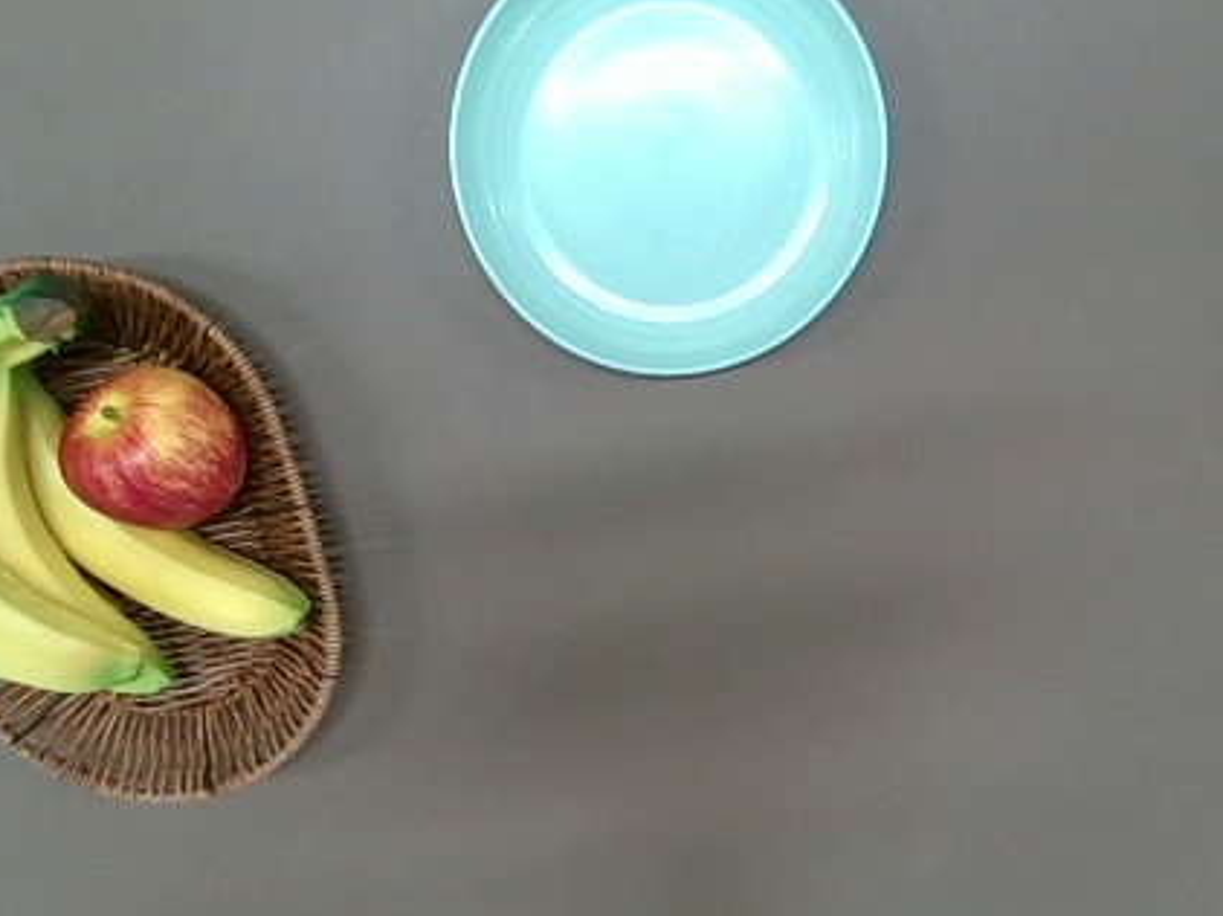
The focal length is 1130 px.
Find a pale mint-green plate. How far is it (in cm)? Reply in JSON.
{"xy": [665, 111], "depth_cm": 51.7}
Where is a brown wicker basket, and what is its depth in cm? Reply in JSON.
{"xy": [247, 702], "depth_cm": 58.8}
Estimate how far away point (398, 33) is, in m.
0.510
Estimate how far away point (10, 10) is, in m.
0.505
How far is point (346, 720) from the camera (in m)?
0.607
